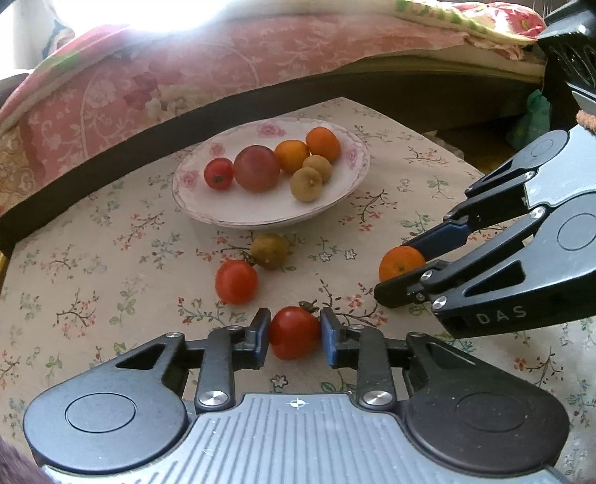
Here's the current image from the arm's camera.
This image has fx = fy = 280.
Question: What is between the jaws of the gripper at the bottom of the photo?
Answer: A small red tomato

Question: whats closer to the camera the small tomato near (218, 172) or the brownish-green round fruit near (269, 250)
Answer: The brownish-green round fruit

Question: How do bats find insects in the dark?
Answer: Many bats make high-pitched calls and listen for the echoes.

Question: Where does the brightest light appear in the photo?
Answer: The brightest light is a washed-out glare at the top left.

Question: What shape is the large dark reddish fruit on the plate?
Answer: Round

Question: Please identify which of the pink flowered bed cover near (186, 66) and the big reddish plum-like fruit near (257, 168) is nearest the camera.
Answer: The big reddish plum-like fruit

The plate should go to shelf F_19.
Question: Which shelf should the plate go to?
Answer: Shelf F_19

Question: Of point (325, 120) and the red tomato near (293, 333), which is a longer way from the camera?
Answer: Point (325, 120)

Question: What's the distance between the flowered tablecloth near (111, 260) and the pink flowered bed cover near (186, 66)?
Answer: ~254 mm

